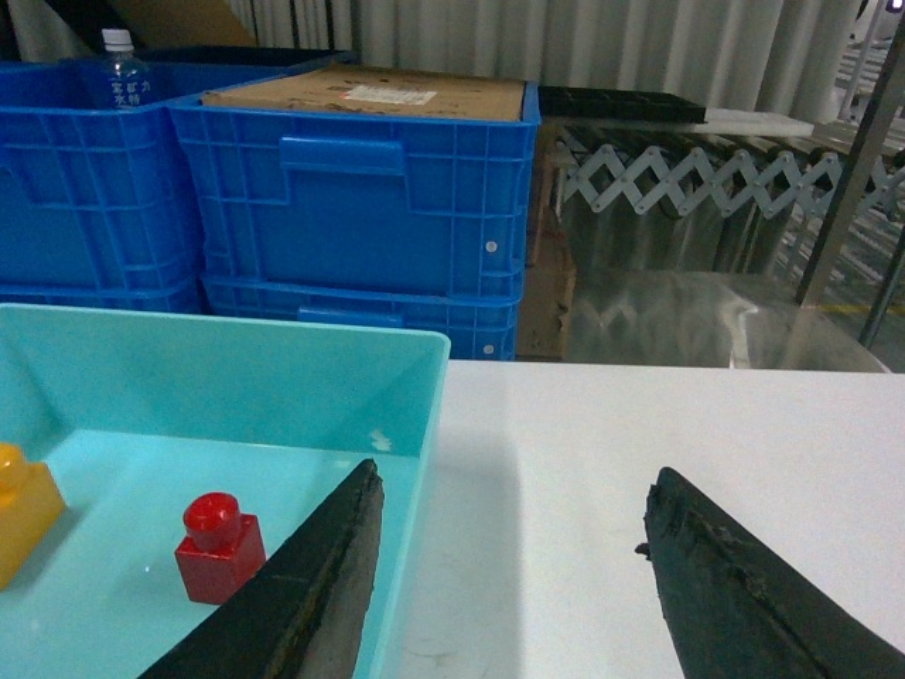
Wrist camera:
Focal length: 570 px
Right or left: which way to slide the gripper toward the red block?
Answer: Left
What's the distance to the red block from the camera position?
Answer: 28.0 centimeters
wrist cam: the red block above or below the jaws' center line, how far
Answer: 15.6 centimeters down
